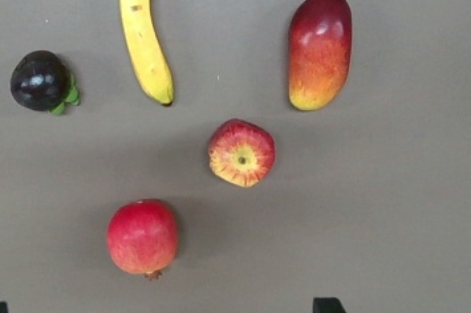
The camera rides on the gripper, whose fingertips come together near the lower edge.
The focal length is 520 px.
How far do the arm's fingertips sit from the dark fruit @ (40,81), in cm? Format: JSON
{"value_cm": 39.1}
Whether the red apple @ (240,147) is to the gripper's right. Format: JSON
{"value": true}
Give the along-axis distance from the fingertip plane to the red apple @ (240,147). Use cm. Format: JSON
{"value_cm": 35.5}
